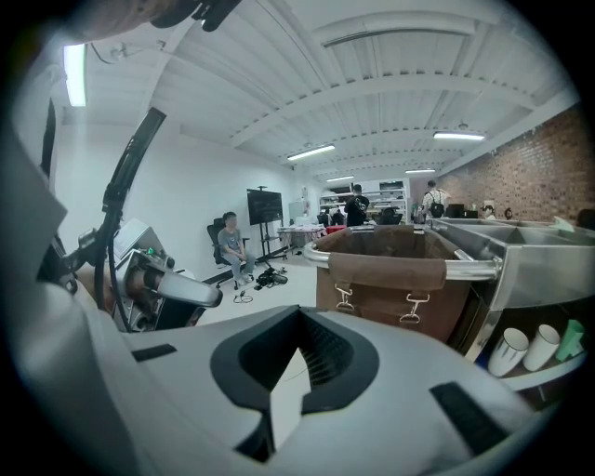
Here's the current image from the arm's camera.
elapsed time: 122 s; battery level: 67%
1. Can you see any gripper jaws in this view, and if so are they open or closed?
I can't clearly make out a pair of gripper jaws in this view, so I can't say whether they are open or closed.
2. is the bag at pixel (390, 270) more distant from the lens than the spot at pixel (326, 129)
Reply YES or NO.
NO
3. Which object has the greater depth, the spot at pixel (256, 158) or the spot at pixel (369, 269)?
The spot at pixel (256, 158)
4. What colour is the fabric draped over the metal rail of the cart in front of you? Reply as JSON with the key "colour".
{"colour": "brown"}
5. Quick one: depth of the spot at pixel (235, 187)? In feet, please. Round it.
Approximately 9 ft
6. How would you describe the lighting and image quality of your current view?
Evenly lit, slightly hazy, with fisheye distortion and dark corners
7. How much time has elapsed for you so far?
122 s
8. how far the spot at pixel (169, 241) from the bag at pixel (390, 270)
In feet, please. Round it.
Approximately 9 ft
